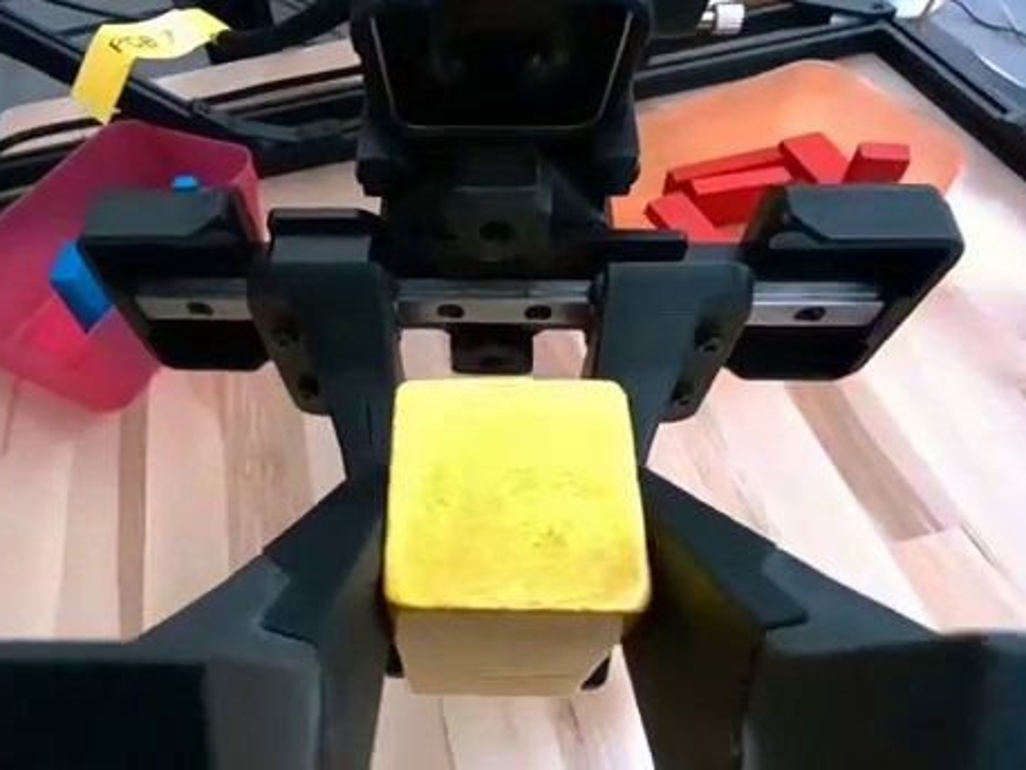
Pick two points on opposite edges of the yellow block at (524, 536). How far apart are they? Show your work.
Actual span ≈ 3.0 cm
Opposite edges: (386, 536), (644, 536)
Span in pixels = 644 - 386 = 258 px
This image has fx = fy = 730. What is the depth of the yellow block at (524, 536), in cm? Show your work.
Depth = focal length × actual span / span in pixels = 730 × 3.0 / 258 = 8.5 cm
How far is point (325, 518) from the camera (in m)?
0.084
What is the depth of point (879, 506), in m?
0.351
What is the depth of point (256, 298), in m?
0.153
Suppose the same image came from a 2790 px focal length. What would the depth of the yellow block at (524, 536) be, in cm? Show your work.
Depth = focal length × actual span / span in pixels = 2790 × 3.0 / 258 = 32.4 cm
